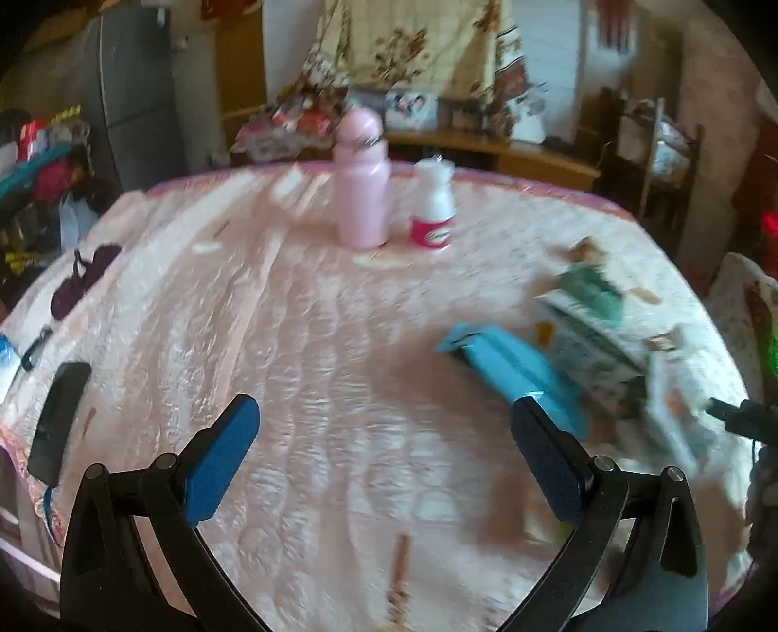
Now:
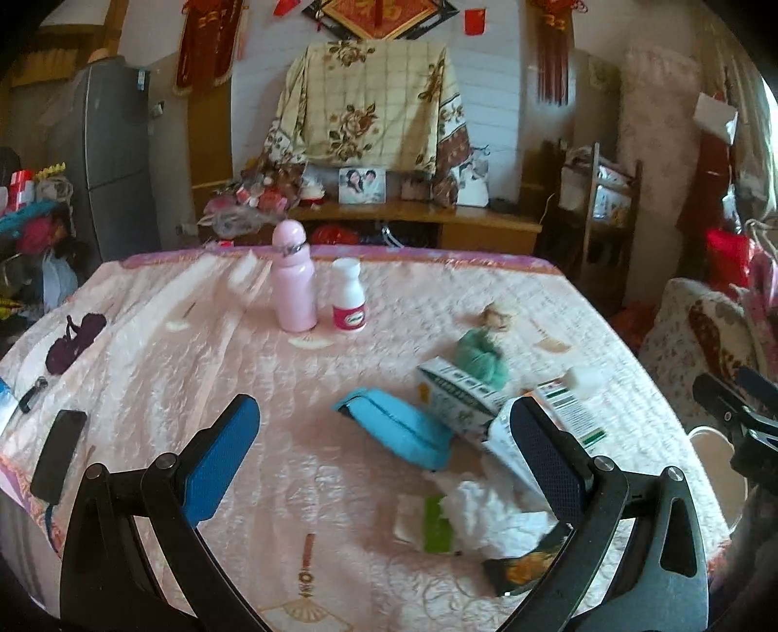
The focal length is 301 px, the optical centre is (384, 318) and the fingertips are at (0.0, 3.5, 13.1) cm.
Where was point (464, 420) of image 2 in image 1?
[599, 373]
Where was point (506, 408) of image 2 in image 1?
[655, 361]
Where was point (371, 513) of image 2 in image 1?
[486, 501]
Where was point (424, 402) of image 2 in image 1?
[544, 346]
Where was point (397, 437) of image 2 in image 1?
[531, 394]
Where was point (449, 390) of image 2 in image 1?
[584, 333]
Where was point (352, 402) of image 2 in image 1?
[468, 341]
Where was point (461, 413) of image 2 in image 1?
[598, 364]
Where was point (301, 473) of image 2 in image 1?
[386, 444]
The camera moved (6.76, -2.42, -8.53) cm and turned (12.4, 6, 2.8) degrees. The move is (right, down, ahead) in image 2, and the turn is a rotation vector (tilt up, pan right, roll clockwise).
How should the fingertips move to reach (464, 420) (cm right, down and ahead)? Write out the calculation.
Match in image 1: (599, 373)
Lens distortion: too large to triangulate
Depth: about 26.8 cm
Right of the camera: about 7.7 cm
Down from the camera: about 9.7 cm
Offset = (right, down, depth) - fingertips = (7.7, 9.7, 26.8) - (0.0, 3.5, 13.1) = (7.7, 6.2, 13.7) cm
Would closing now pinch that exact spot? no
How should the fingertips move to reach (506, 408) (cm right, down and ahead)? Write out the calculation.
Match in image 1: (655, 361)
Lens distortion: too large to triangulate
Depth: about 24.0 cm
Right of the camera: about 10.7 cm
Down from the camera: about 7.9 cm
Offset = (right, down, depth) - fingertips = (10.7, 7.9, 24.0) - (0.0, 3.5, 13.1) = (10.7, 4.4, 10.9) cm
Would closing now pinch that exact spot? no
